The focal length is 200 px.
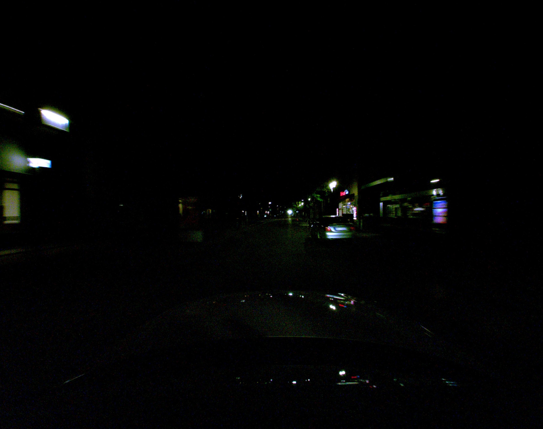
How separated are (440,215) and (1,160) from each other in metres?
20.0

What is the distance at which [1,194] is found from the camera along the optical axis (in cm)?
972

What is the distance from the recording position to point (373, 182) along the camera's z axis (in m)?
16.0

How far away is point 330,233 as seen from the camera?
388 inches

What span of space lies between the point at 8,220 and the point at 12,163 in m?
2.73

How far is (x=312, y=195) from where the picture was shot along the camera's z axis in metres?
23.1

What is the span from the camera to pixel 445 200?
8.94 meters

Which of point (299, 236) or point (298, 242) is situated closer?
point (298, 242)

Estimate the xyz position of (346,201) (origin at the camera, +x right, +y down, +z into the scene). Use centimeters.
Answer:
(838, -137, 2400)

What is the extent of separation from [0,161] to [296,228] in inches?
744

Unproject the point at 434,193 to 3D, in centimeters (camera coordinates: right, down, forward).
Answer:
(772, -96, 986)

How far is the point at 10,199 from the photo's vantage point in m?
9.64

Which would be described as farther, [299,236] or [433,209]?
[299,236]

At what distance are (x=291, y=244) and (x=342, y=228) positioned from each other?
2601 millimetres

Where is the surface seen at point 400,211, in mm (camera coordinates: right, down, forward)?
(7903, -101, 12780)

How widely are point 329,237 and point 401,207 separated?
612cm

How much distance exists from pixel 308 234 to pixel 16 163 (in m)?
15.9

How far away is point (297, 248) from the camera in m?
8.99

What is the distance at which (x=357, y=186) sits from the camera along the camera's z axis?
65.3ft

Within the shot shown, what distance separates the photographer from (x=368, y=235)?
12887mm
